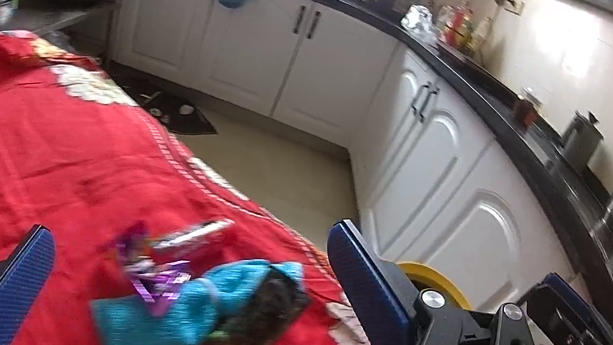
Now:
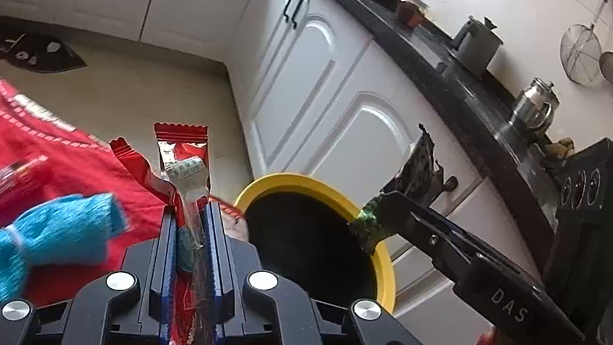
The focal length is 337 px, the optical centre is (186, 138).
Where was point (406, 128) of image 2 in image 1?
[517, 227]
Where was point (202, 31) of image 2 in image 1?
[331, 115]
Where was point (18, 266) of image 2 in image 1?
[210, 315]
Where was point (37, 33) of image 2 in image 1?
[172, 93]
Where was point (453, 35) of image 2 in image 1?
[561, 131]
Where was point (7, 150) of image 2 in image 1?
[189, 208]
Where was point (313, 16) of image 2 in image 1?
[440, 111]
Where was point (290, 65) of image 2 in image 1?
[415, 158]
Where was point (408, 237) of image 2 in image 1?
moved
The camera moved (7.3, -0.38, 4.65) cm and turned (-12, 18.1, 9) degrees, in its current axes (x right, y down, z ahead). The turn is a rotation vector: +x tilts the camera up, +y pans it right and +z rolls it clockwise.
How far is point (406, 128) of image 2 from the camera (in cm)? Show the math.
In image 1: (517, 227)
Lens distortion: too large to triangulate
Estimated depth ≈ 49.5 cm
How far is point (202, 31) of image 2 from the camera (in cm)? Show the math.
In image 1: (331, 115)
Lens distortion: too large to triangulate
Estimated depth ≈ 148.0 cm
